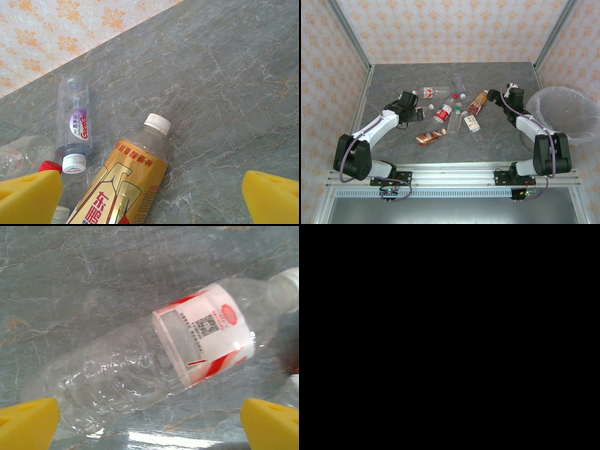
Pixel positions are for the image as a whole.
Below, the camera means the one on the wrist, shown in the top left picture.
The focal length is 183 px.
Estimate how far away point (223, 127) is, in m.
0.218
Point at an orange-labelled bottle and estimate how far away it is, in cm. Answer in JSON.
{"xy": [126, 182], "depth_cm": 17.8}
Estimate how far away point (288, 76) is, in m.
0.210
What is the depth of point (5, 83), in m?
0.574
